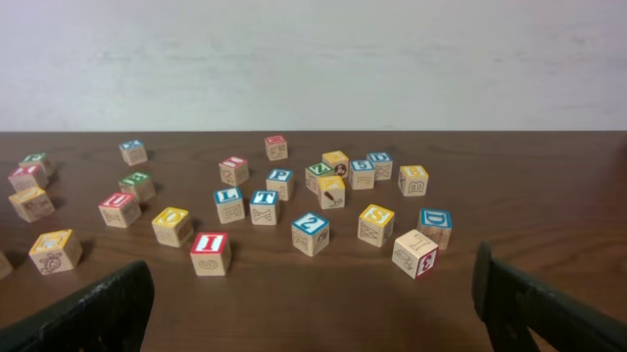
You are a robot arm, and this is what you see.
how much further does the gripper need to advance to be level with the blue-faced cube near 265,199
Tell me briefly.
About 25.7 centimeters along the axis.
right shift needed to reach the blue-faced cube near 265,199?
No
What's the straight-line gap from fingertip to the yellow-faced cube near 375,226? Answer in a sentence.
The gap is 25.3 centimeters.
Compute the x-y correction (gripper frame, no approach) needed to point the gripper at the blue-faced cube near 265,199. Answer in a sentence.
You'd move 5.5 centimeters left and 11.2 centimeters down.
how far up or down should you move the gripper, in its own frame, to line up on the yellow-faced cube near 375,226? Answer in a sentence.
It's 11.9 centimeters down in the gripper's frame.
